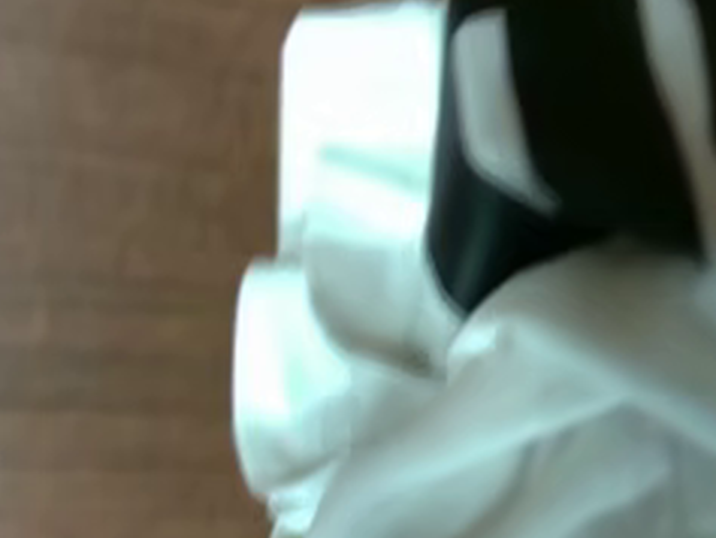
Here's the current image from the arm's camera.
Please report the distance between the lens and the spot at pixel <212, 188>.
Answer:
around 17.8 cm
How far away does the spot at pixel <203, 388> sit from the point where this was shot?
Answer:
around 19.1 cm
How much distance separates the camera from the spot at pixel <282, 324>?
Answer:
around 16.5 cm
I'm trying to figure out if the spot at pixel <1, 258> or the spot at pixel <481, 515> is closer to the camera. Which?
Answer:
the spot at pixel <481, 515>
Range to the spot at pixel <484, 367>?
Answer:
around 13.3 cm
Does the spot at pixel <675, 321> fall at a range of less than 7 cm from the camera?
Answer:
no
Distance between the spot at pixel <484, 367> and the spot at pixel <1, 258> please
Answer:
around 8.8 cm
